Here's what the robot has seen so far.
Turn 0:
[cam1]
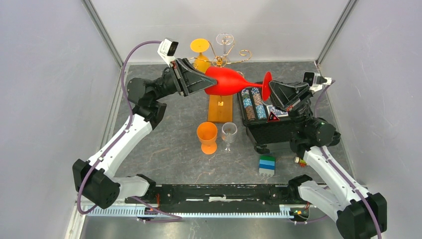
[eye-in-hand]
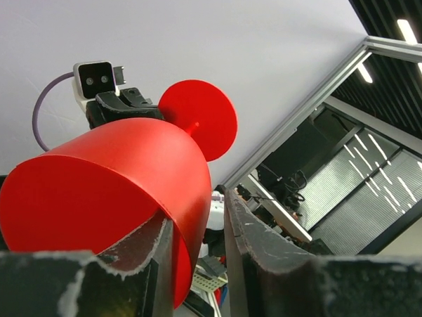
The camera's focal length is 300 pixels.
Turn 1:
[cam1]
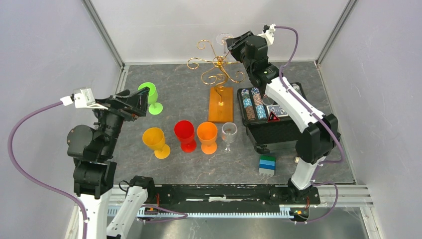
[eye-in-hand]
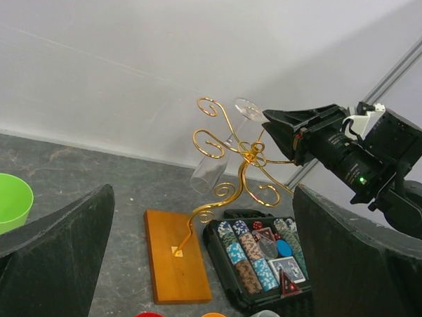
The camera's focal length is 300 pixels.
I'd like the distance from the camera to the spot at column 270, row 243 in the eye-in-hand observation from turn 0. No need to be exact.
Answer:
3 in
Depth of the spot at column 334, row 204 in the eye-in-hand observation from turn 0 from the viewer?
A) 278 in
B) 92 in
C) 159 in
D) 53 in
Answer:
C)
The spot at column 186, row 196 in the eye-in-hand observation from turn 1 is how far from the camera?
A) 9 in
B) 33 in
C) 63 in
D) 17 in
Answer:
B)
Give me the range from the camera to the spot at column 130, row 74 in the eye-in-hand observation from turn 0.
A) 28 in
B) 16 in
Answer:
A)
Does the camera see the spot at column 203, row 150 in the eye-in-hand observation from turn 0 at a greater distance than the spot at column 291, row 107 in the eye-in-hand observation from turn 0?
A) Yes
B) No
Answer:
B)
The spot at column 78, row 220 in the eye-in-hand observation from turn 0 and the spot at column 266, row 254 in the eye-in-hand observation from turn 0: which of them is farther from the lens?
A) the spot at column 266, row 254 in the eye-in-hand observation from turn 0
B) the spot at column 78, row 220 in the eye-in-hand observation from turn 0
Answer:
B)
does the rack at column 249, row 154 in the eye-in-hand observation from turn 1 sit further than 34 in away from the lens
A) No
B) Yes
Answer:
A)
